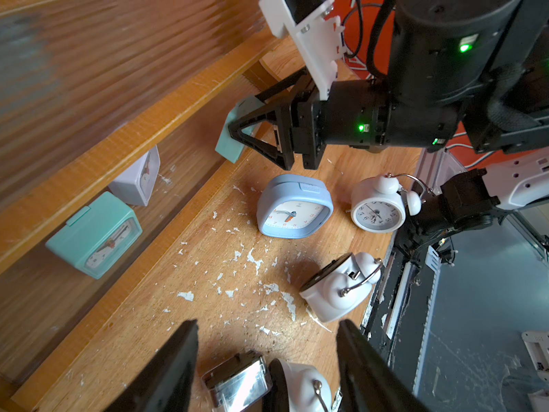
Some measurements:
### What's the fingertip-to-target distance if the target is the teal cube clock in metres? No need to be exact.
0.17

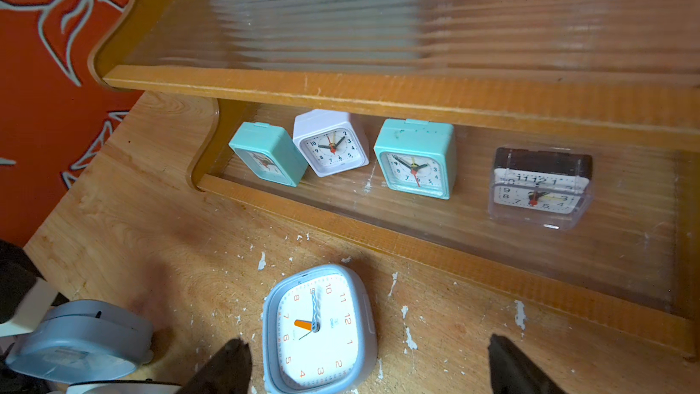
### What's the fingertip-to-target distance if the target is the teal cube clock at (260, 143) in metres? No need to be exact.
0.24

